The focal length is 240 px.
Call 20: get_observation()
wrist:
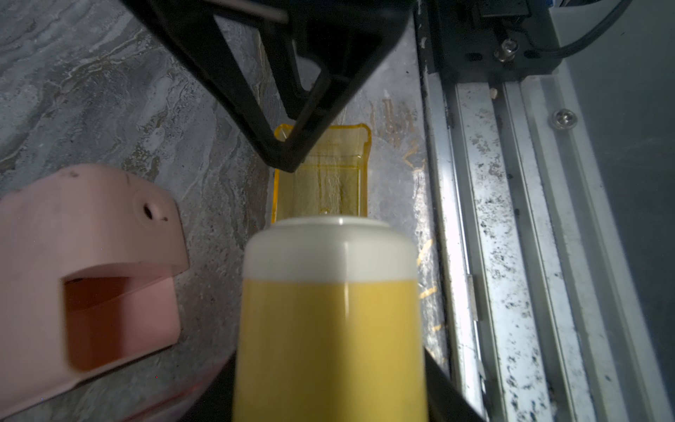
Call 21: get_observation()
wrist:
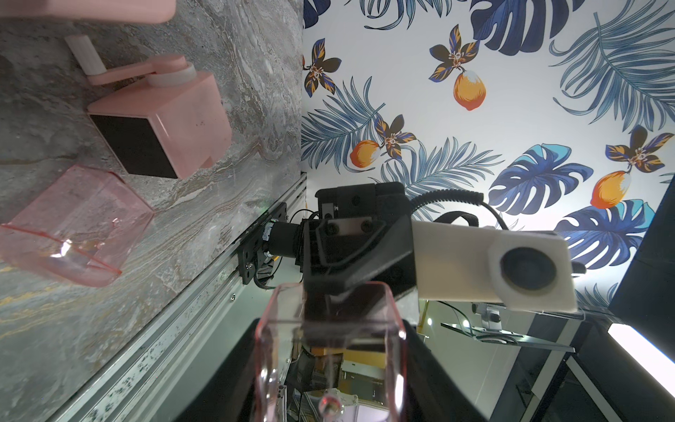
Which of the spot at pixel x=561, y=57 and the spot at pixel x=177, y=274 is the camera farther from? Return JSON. {"estimate": "spot at pixel x=561, y=57"}
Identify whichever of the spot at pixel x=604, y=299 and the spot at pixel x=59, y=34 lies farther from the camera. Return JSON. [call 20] {"estimate": "spot at pixel x=59, y=34"}
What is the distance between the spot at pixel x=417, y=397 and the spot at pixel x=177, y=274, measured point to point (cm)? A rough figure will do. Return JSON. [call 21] {"estimate_cm": 26}
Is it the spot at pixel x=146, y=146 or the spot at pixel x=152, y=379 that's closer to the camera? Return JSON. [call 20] {"estimate": "spot at pixel x=152, y=379"}
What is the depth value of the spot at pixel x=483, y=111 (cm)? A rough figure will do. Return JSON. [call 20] {"estimate_cm": 14}
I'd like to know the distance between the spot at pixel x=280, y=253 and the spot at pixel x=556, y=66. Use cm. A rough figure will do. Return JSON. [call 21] {"estimate_cm": 73}
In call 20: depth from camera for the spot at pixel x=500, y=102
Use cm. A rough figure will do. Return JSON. {"estimate_cm": 15}
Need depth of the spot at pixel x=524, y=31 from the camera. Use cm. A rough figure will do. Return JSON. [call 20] {"estimate_cm": 14}
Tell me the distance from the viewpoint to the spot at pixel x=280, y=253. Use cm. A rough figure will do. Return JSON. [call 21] {"estimate_cm": 44}
